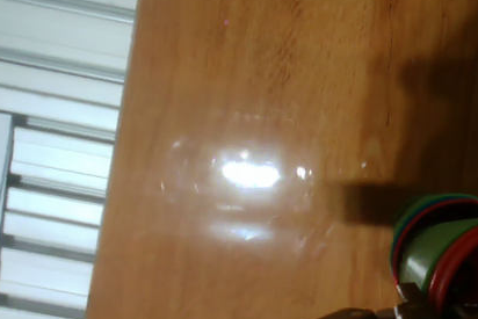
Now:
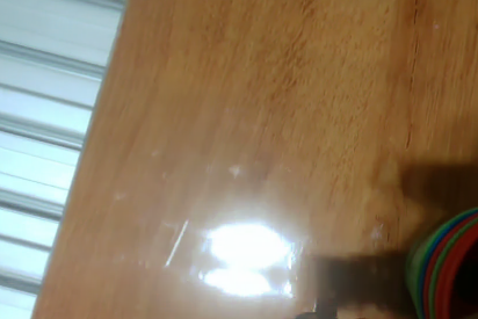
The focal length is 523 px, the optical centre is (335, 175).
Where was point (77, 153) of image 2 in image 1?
[110, 147]
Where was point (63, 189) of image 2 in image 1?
[102, 178]
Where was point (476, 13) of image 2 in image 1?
[442, 4]
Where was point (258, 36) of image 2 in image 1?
[254, 36]
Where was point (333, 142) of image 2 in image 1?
[324, 125]
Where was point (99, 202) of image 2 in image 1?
[134, 187]
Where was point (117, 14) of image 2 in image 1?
[130, 24]
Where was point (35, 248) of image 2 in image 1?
[86, 227]
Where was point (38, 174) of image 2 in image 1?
[81, 166]
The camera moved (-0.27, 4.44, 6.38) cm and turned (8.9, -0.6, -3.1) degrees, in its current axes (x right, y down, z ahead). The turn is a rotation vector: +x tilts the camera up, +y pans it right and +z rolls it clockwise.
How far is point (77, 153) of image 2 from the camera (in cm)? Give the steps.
Match in image 1: (110, 147)
Lens distortion: small
With the camera's turn undone = (110, 147) rotated by (-8.9, 0.6, 3.1) degrees = (116, 216)
Shift in y = 216 − 153 = 63 px
Pixels from centre = 216 − 175 = 41 px
Depth = (focal length × move down − pixels from centre × move ahead) ÷ shift = (523 × 4.44 − 41 × 6.38) ÷ 63 = (2322.12 − 261.58) ÷ 63 = 2060.54 ÷ 63 = 32.7 cm
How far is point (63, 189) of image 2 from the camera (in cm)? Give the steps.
Match in image 1: (102, 178)
Lens distortion: small
With the camera's turn undone = (102, 178) rotated by (-8.9, 0.6, 3.1) degrees = (104, 247)
Shift in y = 247 − 189 = 58 px
Pixels from centre = 247 − 175 = 72 px
Depth = (focal length × move down − pixels from centre × move ahead) ÷ shift = (523 × 4.44 − 72 × 6.38) ÷ 58 = (2322.12 − 459.36) ÷ 58 = 1862.76 ÷ 58 = 32.1 cm
